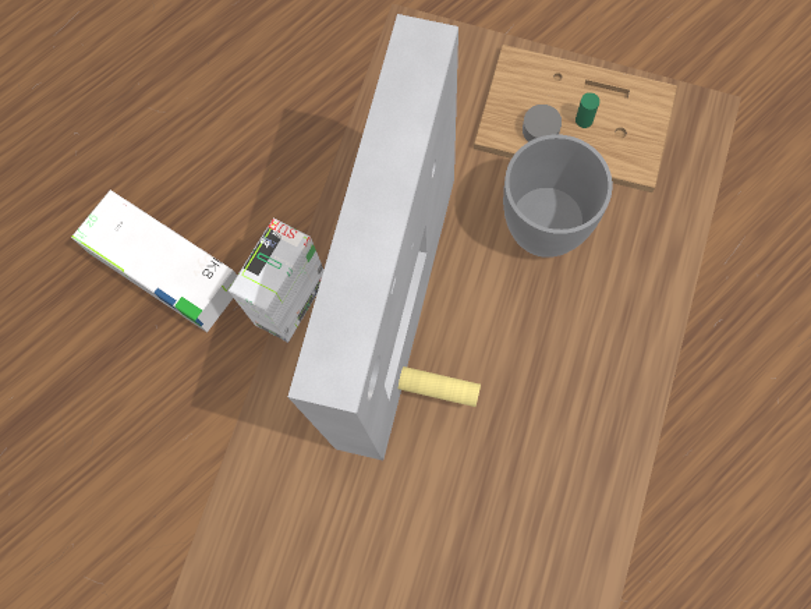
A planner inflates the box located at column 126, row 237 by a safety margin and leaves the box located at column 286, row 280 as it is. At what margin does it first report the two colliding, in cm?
2 centimeters
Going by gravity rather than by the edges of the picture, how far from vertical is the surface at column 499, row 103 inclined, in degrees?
90 deg
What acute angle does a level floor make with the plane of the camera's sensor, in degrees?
16 deg
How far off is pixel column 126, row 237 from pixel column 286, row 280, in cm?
12 centimeters
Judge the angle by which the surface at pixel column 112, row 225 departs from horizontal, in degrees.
0 deg
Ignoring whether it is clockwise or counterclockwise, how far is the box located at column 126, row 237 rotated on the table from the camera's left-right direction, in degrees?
34 deg
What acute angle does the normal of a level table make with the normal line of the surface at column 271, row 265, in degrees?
0 deg
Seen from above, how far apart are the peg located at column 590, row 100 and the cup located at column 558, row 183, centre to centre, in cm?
8 centimeters
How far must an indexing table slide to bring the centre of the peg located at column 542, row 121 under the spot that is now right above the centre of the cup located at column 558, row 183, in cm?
7 centimeters
